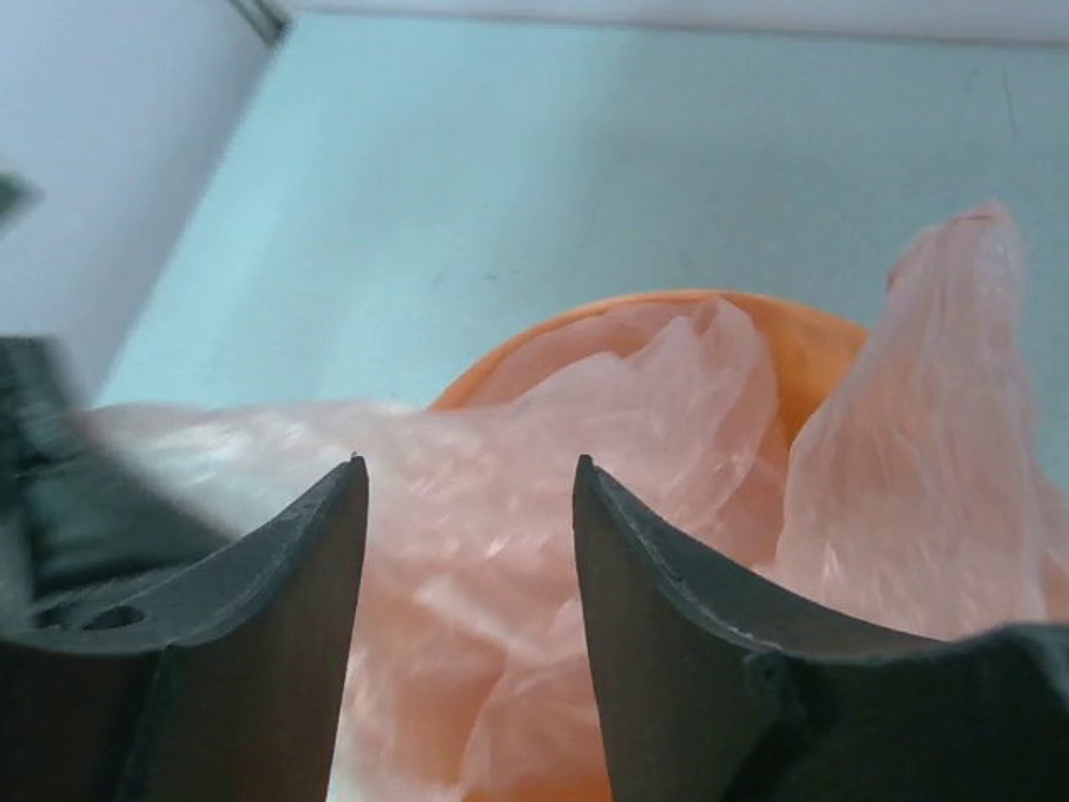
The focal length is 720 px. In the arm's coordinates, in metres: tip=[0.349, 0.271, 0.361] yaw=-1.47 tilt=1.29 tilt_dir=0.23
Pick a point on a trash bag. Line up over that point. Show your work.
Trash bag: pixel (618, 401)
Going straight down, the gripper lands at: (685, 615)
Offset right in the image ≈ 0.016 m, ignoring height (the point only appears left of the landing spot because of the viewpoint)
Offset up in the image ≈ 0.048 m
Image right, in the arm's axes = (cos(yaw), sin(yaw)) = (cos(-1.47), sin(-1.47)) = (0.101, -0.995)
Image up, in the arm's axes = (-sin(yaw), cos(yaw)) = (0.995, 0.101)
Move = offset right * image right + offset up * image up = 0.016 * (0.101, -0.995) + 0.048 * (0.995, 0.101) = (0.049, -0.011) m
New position = tip + move = (0.349, 0.271) + (0.049, -0.011) = (0.398, 0.260) m
Length of the move = sqrt(0.049^2 + (-0.011)^2) = 0.050 m
Lined up to begin with (within 0.02 m)? 0.050 >= 0.02, so no
